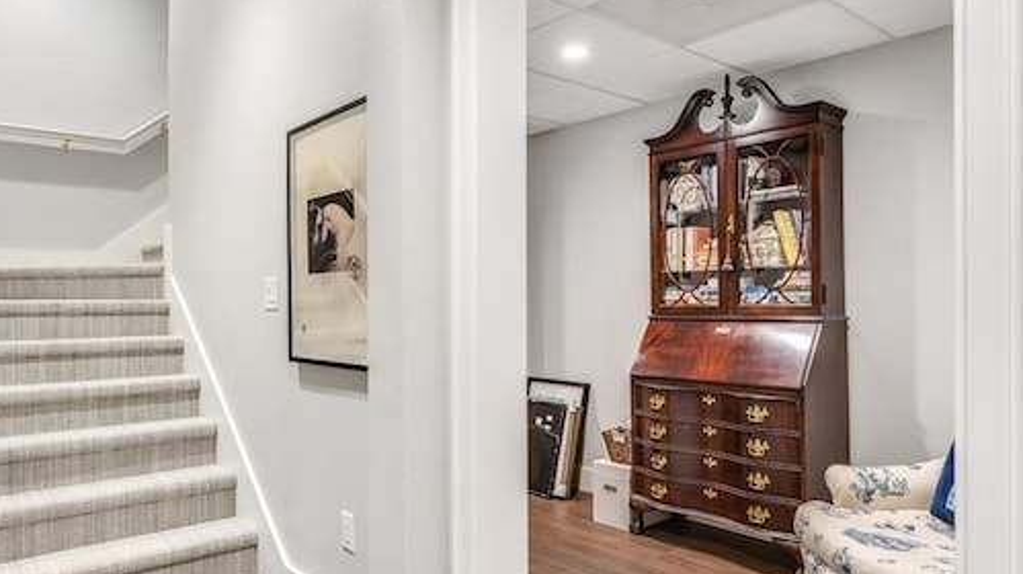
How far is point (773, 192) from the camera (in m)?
3.330
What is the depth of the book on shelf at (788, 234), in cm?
327.3
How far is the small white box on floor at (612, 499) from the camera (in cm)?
381.6
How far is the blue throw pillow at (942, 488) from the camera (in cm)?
250.4
